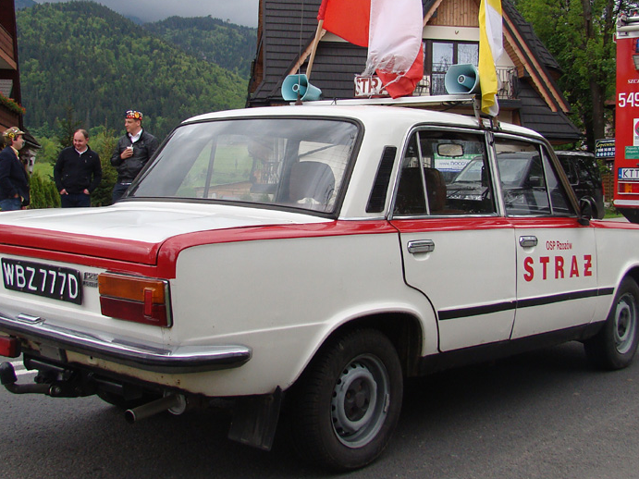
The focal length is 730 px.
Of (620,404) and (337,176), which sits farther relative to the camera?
(620,404)

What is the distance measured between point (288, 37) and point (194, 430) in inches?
868

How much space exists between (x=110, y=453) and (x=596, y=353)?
3711 mm

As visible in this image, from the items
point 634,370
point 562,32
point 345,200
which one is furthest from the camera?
point 562,32

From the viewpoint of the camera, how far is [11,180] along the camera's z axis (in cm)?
966

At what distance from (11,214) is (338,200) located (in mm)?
1787

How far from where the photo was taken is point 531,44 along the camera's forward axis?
27001mm

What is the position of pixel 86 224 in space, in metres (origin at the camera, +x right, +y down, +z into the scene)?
(-1.10, -0.07, 3.43)

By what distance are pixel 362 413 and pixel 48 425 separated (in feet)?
6.15

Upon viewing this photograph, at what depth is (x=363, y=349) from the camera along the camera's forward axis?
357 centimetres

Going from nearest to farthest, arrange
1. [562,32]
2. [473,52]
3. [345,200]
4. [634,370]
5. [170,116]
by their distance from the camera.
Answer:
[345,200], [634,370], [473,52], [562,32], [170,116]

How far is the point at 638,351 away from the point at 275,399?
14.4ft

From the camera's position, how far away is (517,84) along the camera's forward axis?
2617cm

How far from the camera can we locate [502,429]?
14.4ft

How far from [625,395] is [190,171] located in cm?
337

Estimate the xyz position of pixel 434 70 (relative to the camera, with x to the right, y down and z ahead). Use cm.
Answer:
(404, -595, 2593)

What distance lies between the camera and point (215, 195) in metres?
4.09

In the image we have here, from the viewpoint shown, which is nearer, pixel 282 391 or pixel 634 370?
pixel 282 391

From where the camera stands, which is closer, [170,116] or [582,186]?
[582,186]

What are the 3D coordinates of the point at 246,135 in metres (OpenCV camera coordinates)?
(-0.42, -0.60, 4.22)

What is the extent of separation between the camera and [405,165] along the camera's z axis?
397cm

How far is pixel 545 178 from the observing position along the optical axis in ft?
16.7

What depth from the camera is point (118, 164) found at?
8.41 m
